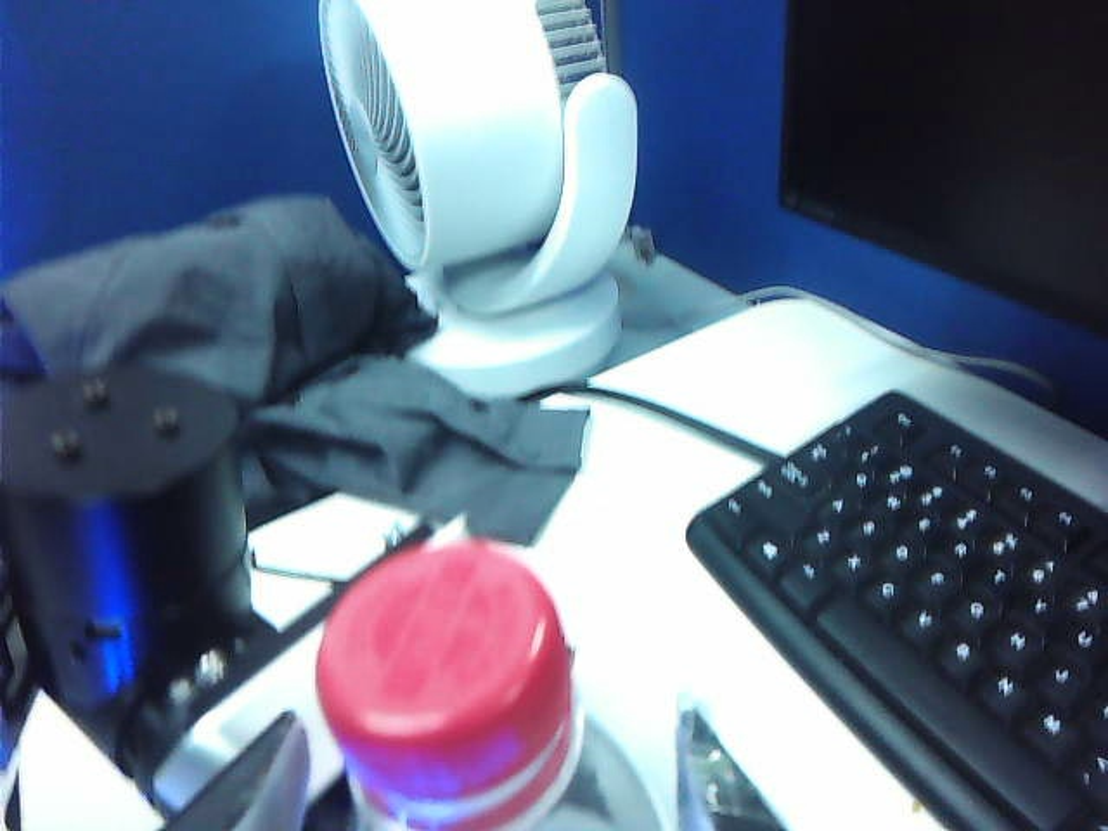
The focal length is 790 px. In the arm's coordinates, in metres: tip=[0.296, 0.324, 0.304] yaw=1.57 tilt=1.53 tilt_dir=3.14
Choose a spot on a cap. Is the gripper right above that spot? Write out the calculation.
Cap: at (447, 674)
Where the gripper would land: (490, 719)
Offset right in the picture ≈ -0.002 m
Offset up in the picture ≈ -0.005 m (measured in the arm's xy plane; from this camera angle, the point appears above the landing spot)
Picture right, in the arm's axes = (cos(yaw), sin(yaw)) = (cos(1.57), sin(1.57)) = (0.001, 1.000)
Picture up, in the arm's axes = (-sin(yaw), cos(yaw)) = (-1.000, 0.001)
Move = offset right × picture right + offset up × picture up = -0.002 × (0.001, 1.000) + (-0.005) × (-1.000, 0.001) = (0.005, -0.002) m
Target = tip + move = (0.296, 0.324) + (0.005, -0.002) = (0.301, 0.322) m
Distance to move = √(0.005² + (-0.002)²) = 0.005 m
Lined up (within 0.02 m)? 0.005 < 0.02, so yes
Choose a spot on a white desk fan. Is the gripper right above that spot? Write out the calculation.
White desk fan: at (483, 193)
Where the gripper would land: (490, 719)
Offset right in the picture ≈ -0.054 m
Offset up in the picture ≈ 0.425 m
Picture right, in the arm's axes = (cos(yaw), sin(yaw)) = (cos(1.57), sin(1.57)) = (0.001, 1.000)
Picture up, in the arm's axes = (-sin(yaw), cos(yaw)) = (-1.000, 0.001)
Move = offset right × picture right + offset up × picture up = -0.054 × (0.001, 1.000) + 0.425 × (-1.000, 0.001) = (-0.425, -0.054) m
Target = tip + move = (0.296, 0.324) + (-0.425, -0.054) = (-0.129, 0.270) m
Distance to move = √((-0.425)² + (-0.054)²) = 0.428 m
Lined up (within 0.02 m)? 0.428 ≥ 0.02, so no
